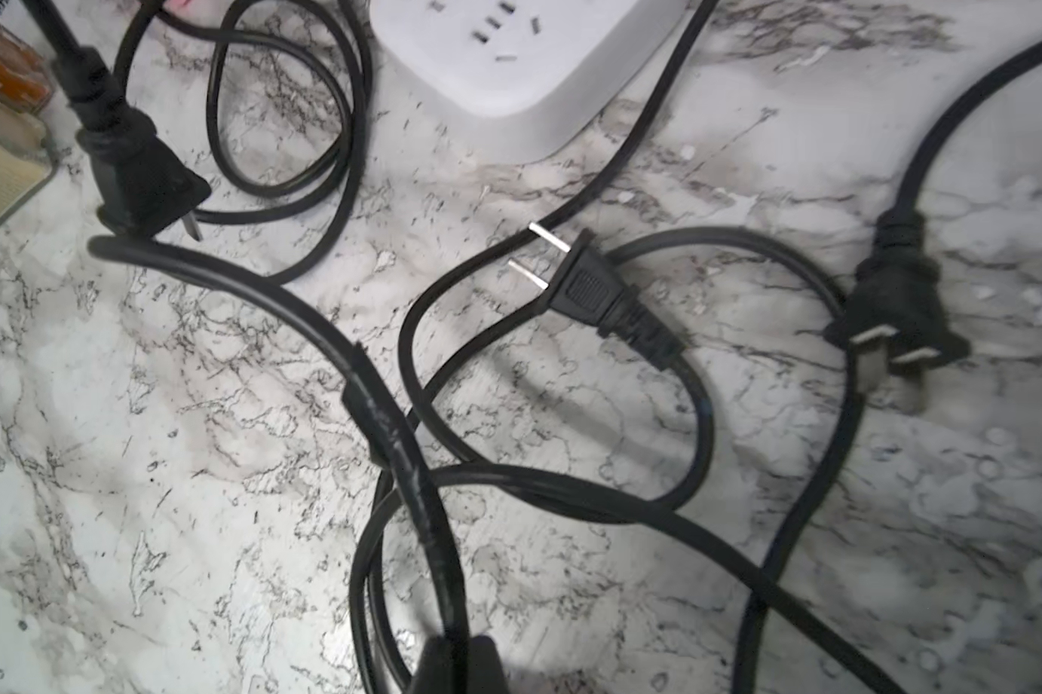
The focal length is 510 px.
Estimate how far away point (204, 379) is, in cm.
23.0
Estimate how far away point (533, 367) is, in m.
0.18
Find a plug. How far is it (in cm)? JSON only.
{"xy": [587, 291], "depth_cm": 15.5}
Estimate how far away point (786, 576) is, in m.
0.14
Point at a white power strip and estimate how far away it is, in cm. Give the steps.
Location: (517, 31)
Edges: (389, 54), (651, 54)
Size in the image = 651 - 389 = 262 px
Actual size ≈ 9.4 cm
Distance from the camera = focal length * actual size / size in the image = 510 * 9.4 / 262 = 18.3 cm
